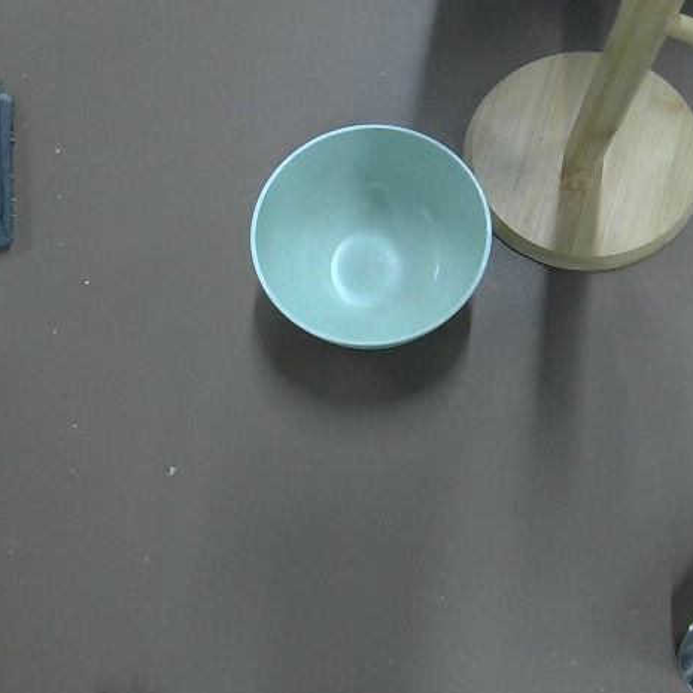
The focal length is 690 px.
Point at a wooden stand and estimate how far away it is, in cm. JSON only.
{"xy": [586, 148], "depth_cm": 40.6}
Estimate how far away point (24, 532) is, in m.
0.407
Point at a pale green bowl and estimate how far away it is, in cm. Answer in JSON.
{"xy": [371, 227], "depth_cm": 42.8}
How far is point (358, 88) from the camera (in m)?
0.469
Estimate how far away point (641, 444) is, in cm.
39.7
